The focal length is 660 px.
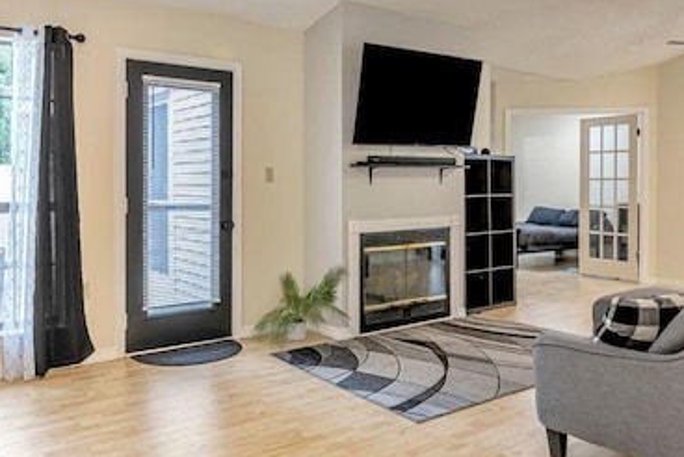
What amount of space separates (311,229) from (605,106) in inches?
175

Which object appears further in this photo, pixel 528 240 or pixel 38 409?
pixel 528 240

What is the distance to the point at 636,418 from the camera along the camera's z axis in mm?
2503

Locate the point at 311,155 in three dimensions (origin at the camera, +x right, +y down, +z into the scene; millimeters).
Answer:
(-252, -599, 5364)

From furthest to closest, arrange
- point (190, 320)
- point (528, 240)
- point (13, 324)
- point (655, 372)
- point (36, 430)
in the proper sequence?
point (528, 240) → point (190, 320) → point (13, 324) → point (36, 430) → point (655, 372)

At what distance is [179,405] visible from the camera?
3607 millimetres

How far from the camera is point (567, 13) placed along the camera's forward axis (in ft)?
18.9

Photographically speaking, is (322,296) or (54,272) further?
(322,296)

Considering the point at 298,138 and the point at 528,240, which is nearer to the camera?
the point at 298,138

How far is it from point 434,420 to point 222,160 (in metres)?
2.58

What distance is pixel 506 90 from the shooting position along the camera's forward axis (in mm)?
8104

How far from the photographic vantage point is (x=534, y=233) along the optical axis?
9.61 meters

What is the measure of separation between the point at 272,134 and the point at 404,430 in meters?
2.79

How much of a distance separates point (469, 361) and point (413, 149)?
6.41 feet

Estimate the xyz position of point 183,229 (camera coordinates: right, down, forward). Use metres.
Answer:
(-1.18, 0.01, 4.84)

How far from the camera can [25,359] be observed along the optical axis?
405 cm

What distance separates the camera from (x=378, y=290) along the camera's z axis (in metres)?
5.34

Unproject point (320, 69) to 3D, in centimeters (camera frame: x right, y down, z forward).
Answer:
(-17, -126, 521)

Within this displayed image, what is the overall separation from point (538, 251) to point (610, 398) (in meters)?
7.22

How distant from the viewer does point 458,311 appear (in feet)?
19.5

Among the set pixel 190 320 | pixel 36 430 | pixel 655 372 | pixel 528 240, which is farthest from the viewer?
pixel 528 240

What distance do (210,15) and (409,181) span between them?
2.06 metres

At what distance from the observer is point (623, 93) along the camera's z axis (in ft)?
25.8
